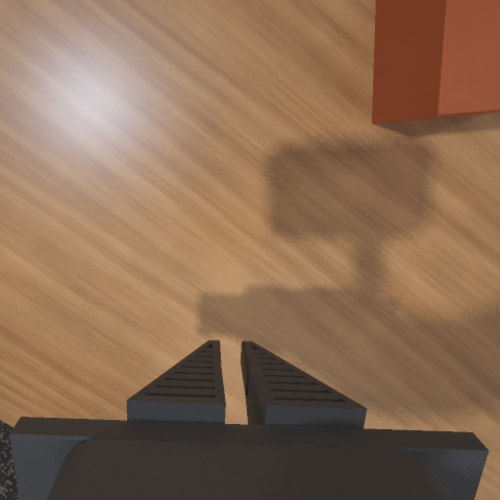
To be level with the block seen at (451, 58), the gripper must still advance 2.0cm.
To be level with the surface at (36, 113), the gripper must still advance 7.2cm.
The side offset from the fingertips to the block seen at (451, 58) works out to 7.0cm to the right.
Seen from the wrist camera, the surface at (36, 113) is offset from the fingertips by 8.8cm to the left.
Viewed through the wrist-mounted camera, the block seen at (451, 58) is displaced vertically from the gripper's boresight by 9.5cm up.
